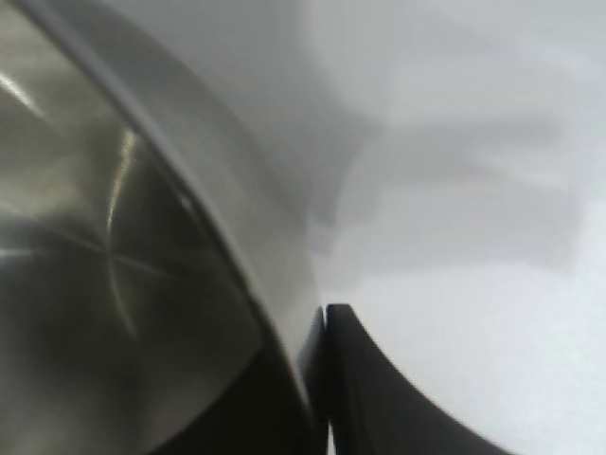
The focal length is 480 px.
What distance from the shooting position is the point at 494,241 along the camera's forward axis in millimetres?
143

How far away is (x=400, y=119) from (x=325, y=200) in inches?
1.29

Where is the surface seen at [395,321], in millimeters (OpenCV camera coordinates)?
(29, 34, 156)

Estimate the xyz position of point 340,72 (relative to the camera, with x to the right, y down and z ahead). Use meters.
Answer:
(0.010, -0.042, 0.140)

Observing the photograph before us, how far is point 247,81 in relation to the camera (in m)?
0.147

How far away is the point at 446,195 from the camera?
143 mm

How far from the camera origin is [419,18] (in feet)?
0.435

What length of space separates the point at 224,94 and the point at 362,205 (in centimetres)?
5.4

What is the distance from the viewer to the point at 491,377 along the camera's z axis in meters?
0.155

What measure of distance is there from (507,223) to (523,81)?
1.54 inches

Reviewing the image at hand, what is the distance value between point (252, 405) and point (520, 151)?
0.334 ft

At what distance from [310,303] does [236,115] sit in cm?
6.5

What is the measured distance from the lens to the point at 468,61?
0.435ft

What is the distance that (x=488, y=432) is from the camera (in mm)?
160

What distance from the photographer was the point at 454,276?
14.8cm

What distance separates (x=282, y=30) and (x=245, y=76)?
0.056ft

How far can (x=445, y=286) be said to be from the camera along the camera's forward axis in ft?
0.491

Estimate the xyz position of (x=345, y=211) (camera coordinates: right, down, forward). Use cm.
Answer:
(1.2, -0.2, 15.0)
